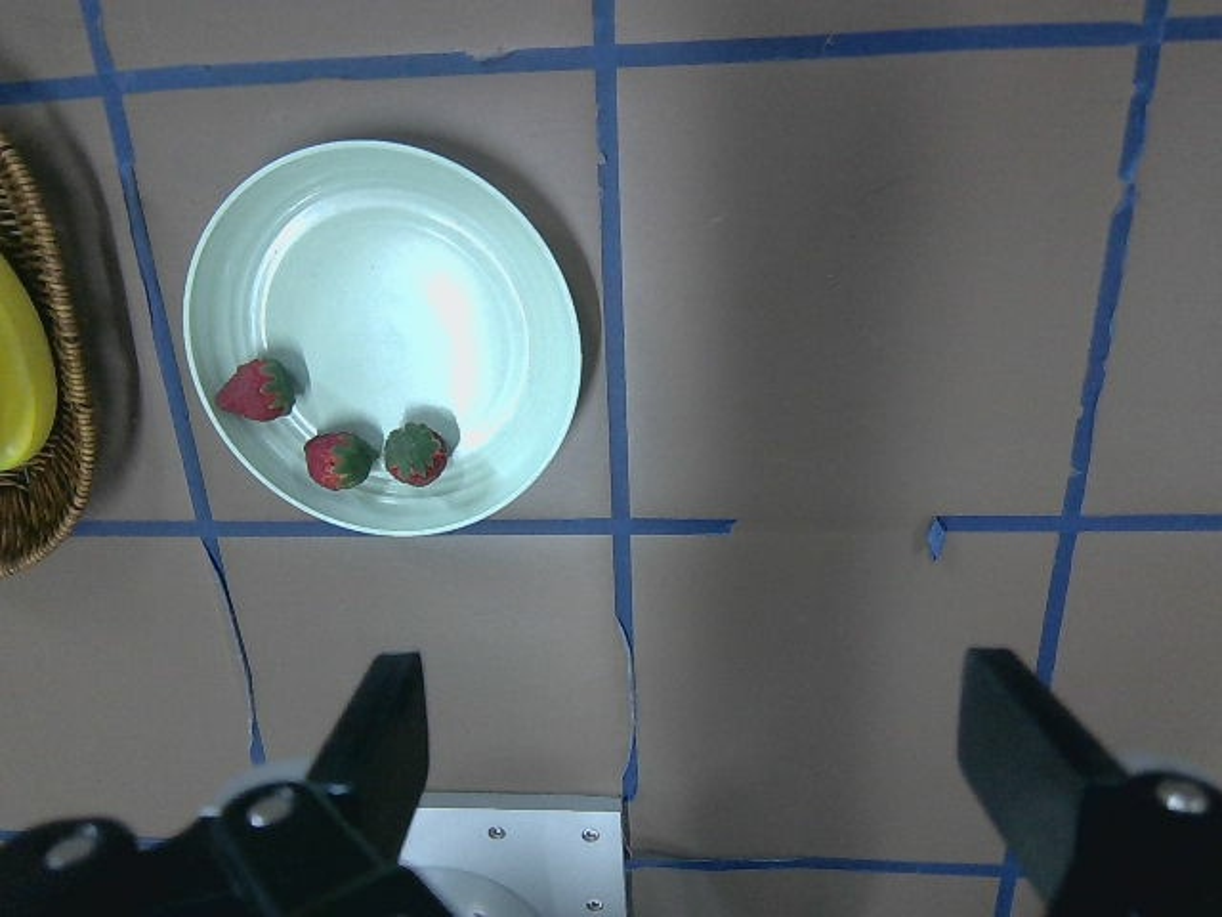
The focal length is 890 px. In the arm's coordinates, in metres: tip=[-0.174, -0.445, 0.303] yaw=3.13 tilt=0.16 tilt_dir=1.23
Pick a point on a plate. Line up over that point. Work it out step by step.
Plate: at (363, 262)
Spot straight below the gripper: (693, 317)
Gap right in the image: about -0.160 m
Gap up in the image: about 0.029 m
Image right, in the arm's axes = (cos(yaw), sin(yaw)) = (cos(3.13), sin(3.13)) = (-1.000, 0.012)
Image up, in the arm's axes = (-sin(yaw), cos(yaw)) = (-0.012, -1.000)
Move = gap right * image right + gap up * image up = -0.160 * (-1.000, 0.012) + 0.029 * (-0.012, -1.000) = (0.160, -0.031) m
Target = tip + move = (-0.174, -0.445) + (0.160, -0.031) = (-0.014, -0.476) m
Length of the move = sqrt(0.160^2 + (-0.031)^2) = 0.163 m
Already lined up (within 0.02 m)? 0.163 >= 0.02, so no
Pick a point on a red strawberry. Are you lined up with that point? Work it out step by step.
Red strawberry: at (256, 392)
Spot straight below the gripper: (693, 317)
Gap right in the image: about -0.215 m
Gap up in the image: about -0.030 m
Image right, in the arm's axes = (cos(yaw), sin(yaw)) = (cos(3.13), sin(3.13)) = (-1.000, 0.012)
Image up, in the arm's axes = (-sin(yaw), cos(yaw)) = (-0.012, -1.000)
Move = gap right * image right + gap up * image up = -0.215 * (-1.000, 0.012) + (-0.030) * (-0.012, -1.000) = (0.215, 0.027) m
Target = tip + move = (-0.174, -0.445) + (0.215, 0.027) = (0.041, -0.418) m
Length of the move = sqrt(0.215^2 + 0.027^2) = 0.217 m
Lined up (within 0.02 m)? 0.217 >= 0.02, so no
